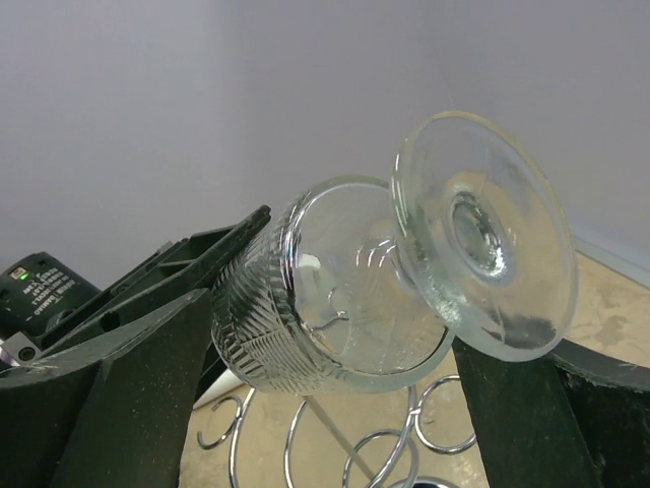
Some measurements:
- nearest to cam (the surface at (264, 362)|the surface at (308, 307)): The surface at (308, 307)
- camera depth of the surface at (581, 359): 0.08 m
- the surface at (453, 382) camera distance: 0.52 m
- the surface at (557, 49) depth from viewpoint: 0.48 m
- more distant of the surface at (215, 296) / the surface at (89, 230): The surface at (89, 230)
